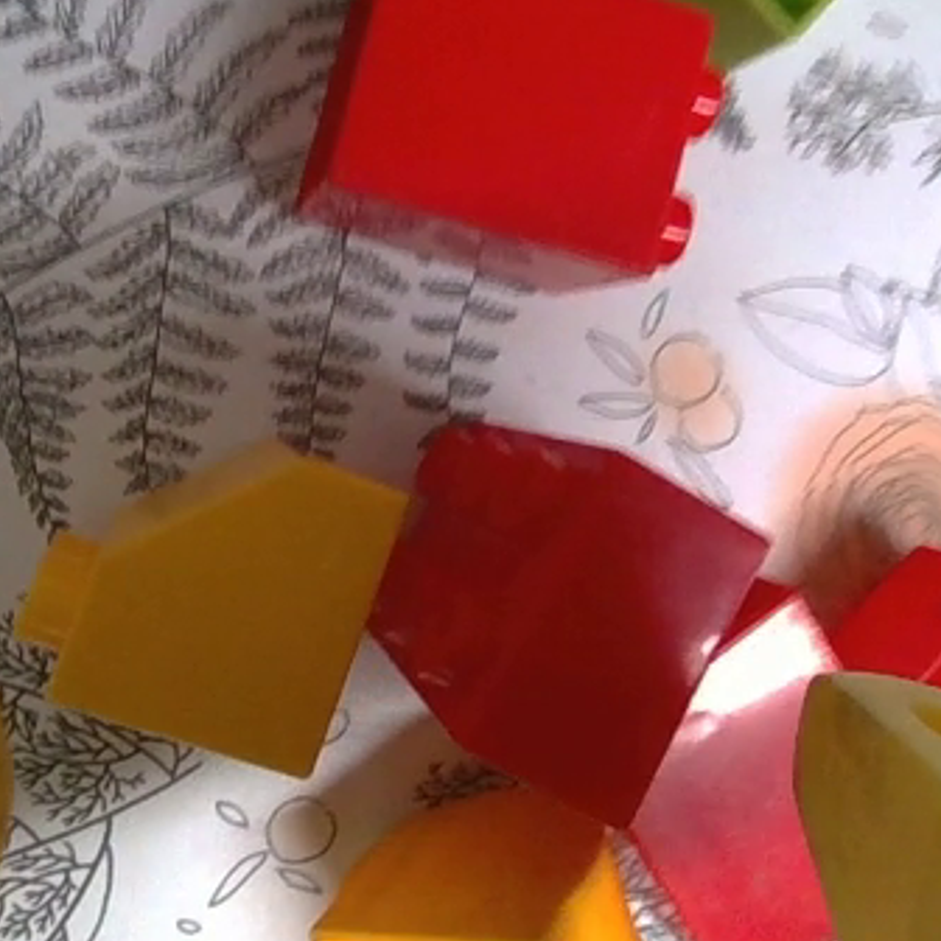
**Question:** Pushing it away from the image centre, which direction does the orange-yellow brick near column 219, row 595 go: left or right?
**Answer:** left

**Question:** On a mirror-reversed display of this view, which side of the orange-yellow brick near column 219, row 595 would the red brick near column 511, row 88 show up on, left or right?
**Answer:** left

